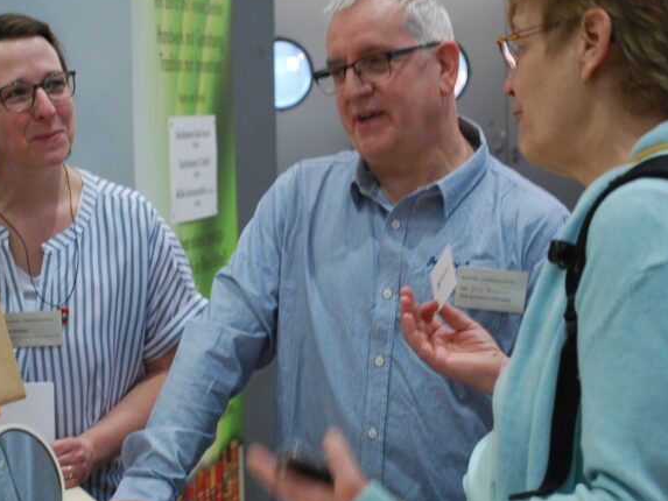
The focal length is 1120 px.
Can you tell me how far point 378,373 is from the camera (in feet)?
6.61

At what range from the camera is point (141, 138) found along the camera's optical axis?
3.36 meters

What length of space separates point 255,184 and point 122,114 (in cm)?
76

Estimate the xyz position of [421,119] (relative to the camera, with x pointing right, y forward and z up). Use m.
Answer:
(0.16, 2.11, 0.24)

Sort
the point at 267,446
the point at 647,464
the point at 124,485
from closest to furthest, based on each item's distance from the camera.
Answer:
the point at 647,464, the point at 124,485, the point at 267,446

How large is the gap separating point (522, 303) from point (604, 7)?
0.77m

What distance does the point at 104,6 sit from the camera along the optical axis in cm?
401

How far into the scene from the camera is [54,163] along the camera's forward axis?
2269mm

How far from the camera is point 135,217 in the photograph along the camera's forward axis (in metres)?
2.37

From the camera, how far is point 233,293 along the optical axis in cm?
211

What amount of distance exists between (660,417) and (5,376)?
111 cm

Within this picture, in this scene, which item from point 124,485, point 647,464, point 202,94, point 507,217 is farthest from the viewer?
point 202,94

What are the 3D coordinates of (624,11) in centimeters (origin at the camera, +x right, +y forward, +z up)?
(33, 130, 27)

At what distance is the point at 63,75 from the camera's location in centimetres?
232

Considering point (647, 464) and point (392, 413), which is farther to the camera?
point (392, 413)

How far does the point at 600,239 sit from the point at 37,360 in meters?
1.37

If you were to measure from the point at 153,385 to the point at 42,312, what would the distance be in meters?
0.31

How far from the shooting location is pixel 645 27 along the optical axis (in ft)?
4.22

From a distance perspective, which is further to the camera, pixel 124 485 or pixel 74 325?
pixel 74 325

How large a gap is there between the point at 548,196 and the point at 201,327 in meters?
0.72

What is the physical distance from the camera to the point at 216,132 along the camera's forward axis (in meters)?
3.91

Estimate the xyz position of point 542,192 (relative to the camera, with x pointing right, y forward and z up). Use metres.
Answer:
(0.40, 2.19, 0.11)
